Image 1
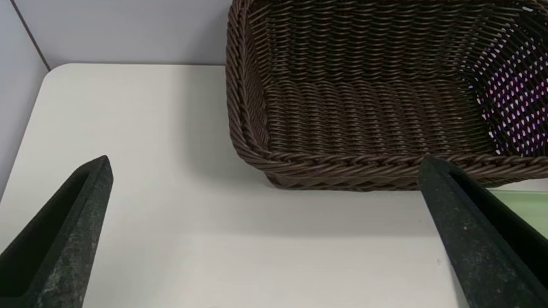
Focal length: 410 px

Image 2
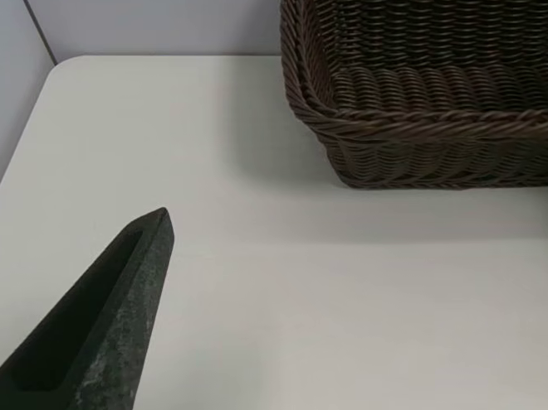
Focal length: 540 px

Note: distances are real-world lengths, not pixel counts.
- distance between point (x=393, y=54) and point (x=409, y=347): 10.5 inches.
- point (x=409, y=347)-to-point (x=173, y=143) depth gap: 4.9 inches.
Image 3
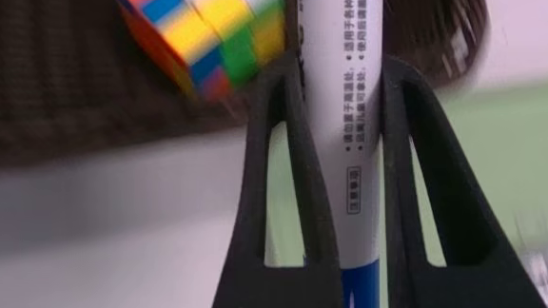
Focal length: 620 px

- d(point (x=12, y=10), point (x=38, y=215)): 4.5 inches.
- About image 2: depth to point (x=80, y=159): 17.4 inches.
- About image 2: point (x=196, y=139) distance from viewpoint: 17.7 inches.
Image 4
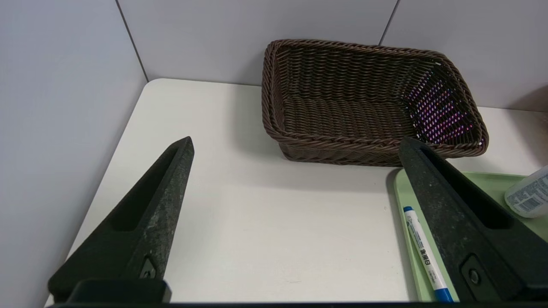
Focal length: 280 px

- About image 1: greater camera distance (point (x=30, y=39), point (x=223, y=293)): Point (x=30, y=39).
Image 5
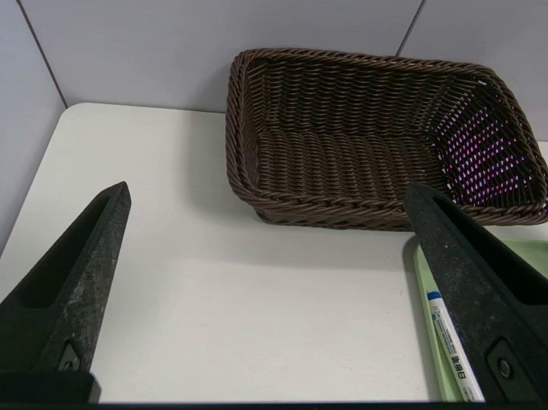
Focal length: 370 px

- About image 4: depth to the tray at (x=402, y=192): 16.0 inches.
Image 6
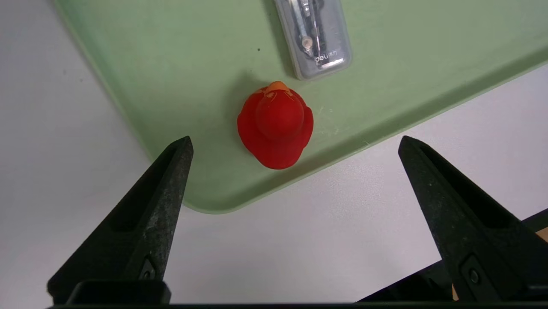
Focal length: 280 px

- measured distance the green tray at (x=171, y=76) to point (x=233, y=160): 2.6 inches.
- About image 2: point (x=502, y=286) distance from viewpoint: 13.5 inches.
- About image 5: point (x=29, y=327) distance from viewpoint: 2.5 inches.
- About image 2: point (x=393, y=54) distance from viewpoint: 18.5 inches.
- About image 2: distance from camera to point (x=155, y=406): 12.3 inches.
